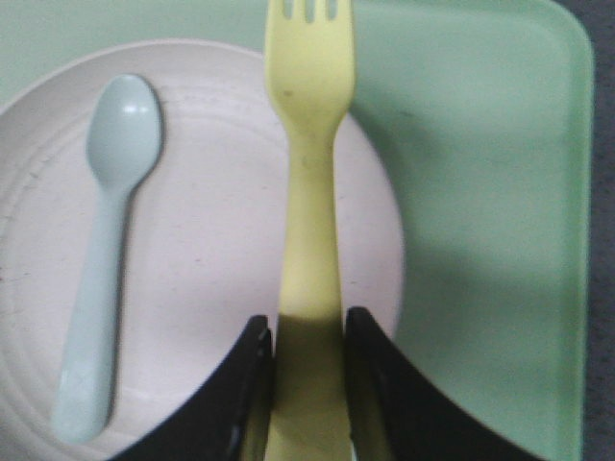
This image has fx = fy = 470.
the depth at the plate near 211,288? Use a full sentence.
From the viewpoint of this photo, the plate near 211,288 is 21.6 cm away.
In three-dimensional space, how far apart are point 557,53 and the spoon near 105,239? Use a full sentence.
Measured point to point, point 557,53 and the spoon near 105,239 are 23.6 cm apart.
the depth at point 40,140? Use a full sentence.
The distance between the lens and point 40,140 is 22.5 cm.
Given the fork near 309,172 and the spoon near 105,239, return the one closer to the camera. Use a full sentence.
From the camera's viewpoint, the closer of the fork near 309,172 and the spoon near 105,239 is the fork.
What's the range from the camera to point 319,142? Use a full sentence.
From where the picture was taken, point 319,142 is about 12.7 cm away.
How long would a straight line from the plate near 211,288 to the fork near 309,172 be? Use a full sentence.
Measured point to point, the plate near 211,288 and the fork near 309,172 are 11.2 cm apart.
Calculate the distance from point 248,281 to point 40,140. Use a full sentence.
The distance from point 248,281 to point 40,140 is 11.8 cm.
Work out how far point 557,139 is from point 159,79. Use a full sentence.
The segment joining point 557,139 and point 159,79 has a length of 19.4 cm.
